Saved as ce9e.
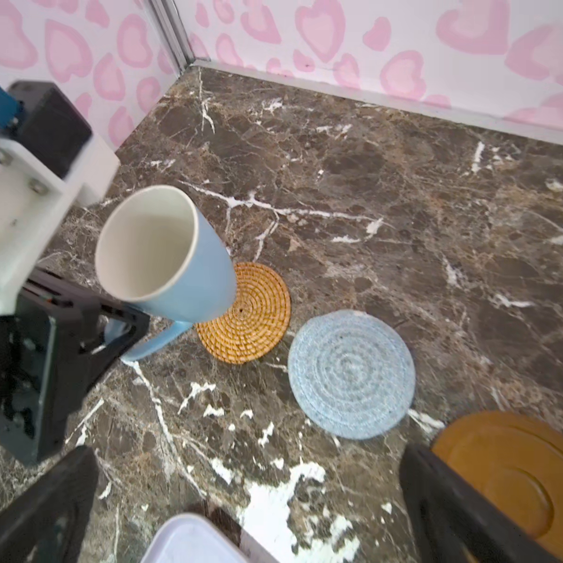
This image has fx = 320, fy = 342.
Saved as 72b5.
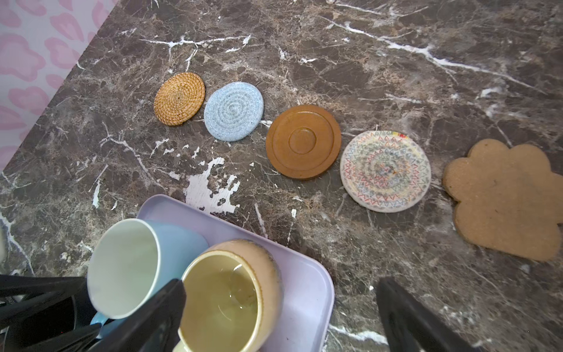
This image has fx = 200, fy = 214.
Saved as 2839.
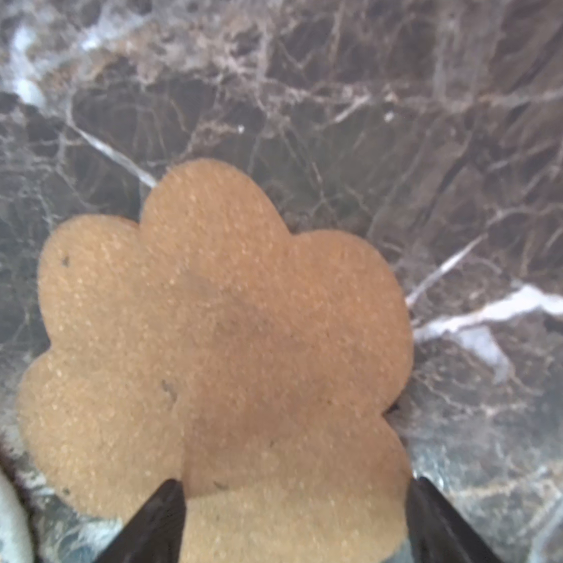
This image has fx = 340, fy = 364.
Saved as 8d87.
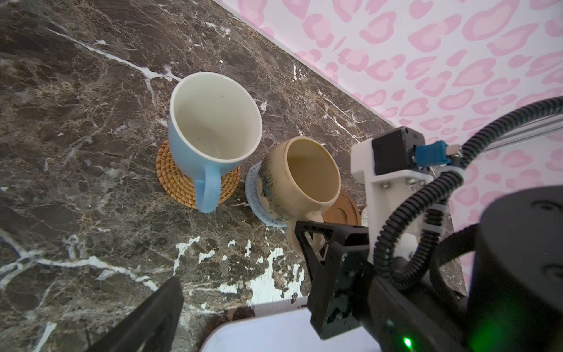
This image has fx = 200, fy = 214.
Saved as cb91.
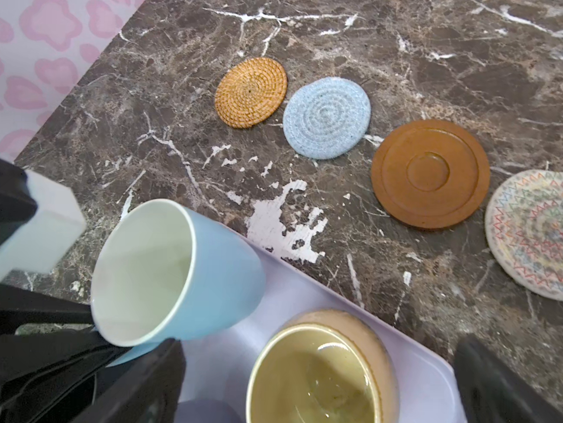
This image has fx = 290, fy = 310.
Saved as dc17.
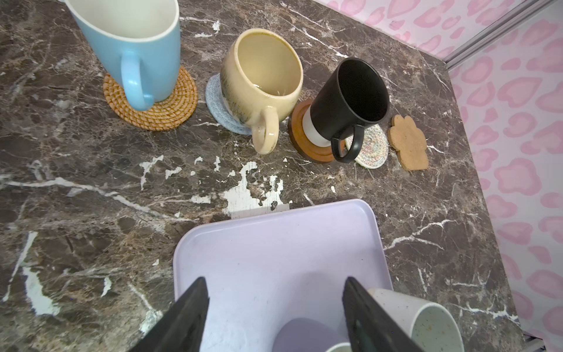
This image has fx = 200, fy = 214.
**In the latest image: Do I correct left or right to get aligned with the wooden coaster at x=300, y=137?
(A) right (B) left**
(A)

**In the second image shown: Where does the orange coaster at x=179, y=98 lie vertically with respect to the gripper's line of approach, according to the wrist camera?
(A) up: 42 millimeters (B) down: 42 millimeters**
(A)

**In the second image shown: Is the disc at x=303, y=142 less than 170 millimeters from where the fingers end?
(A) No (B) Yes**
(A)

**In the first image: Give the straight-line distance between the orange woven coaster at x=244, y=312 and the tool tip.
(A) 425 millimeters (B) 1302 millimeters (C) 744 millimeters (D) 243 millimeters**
(D)

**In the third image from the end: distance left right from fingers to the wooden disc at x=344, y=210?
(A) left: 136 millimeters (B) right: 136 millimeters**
(B)

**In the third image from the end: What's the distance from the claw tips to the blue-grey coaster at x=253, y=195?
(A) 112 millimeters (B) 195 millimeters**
(B)

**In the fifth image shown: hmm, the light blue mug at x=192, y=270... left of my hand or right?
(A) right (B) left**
(B)

